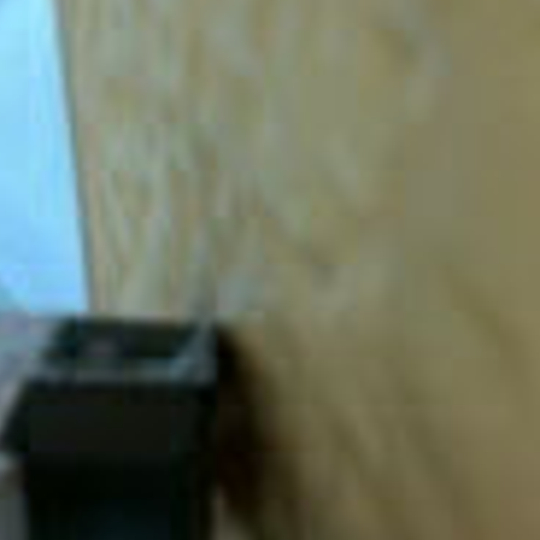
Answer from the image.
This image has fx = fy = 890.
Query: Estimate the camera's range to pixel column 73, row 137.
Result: 100 millimeters
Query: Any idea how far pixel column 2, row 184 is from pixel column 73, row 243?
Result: 15 millimeters
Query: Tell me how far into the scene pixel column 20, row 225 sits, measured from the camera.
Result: 118 millimeters
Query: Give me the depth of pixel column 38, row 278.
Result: 119 millimeters
